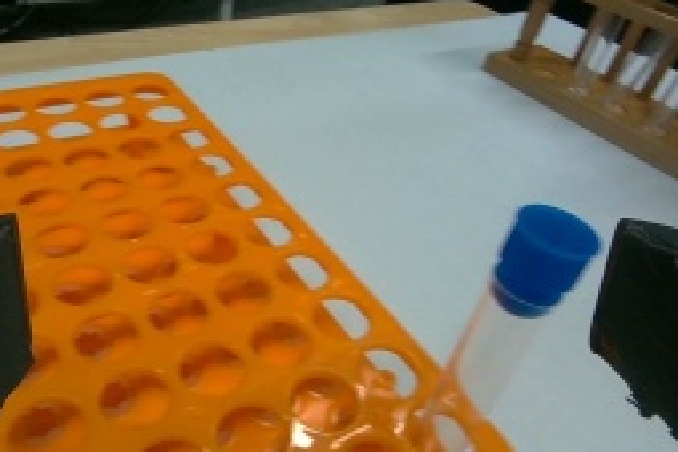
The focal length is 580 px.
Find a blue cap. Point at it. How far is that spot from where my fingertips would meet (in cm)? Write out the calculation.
Where the fingertips would meet: pixel (304, 254), depth ≈ 11.4 cm
Blue cap: pixel (551, 245), depth ≈ 10.8 cm
Ahead = object depth − fingertip depth = 10.8 − 11.4 = -0.6 cm
Right of the fingertips ≈ 4.6 cm
Down from the fingertips ≈ -0.2 cm
Distance = √(ahead² + right² + down²) = √((-0.6)² + 4.6² + (-0.2)²) = 4.6 cm
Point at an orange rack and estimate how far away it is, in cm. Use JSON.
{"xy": [214, 408], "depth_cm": 15.1}
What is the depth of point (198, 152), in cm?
24.5
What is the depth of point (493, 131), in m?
0.394
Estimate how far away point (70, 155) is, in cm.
23.5
